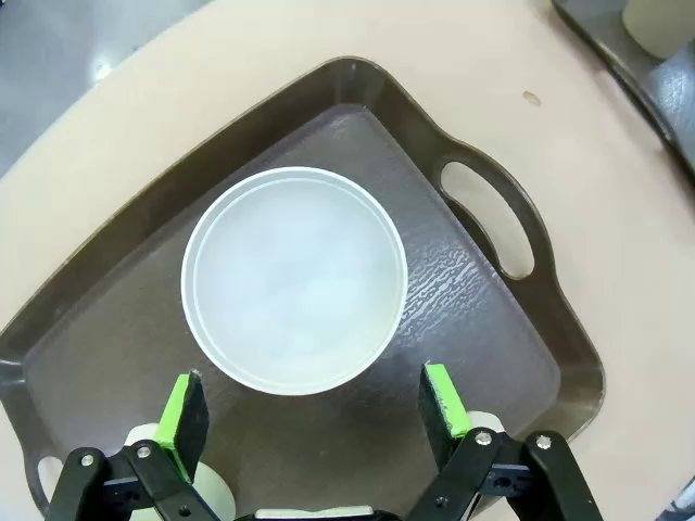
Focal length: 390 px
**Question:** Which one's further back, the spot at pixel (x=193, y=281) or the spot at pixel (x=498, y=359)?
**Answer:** spot at pixel (x=498, y=359)

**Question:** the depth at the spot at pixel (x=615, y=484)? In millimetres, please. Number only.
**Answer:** 214

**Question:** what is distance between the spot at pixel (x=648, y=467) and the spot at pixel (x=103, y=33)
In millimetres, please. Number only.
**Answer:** 2078

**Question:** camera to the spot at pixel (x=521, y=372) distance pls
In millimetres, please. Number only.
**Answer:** 228

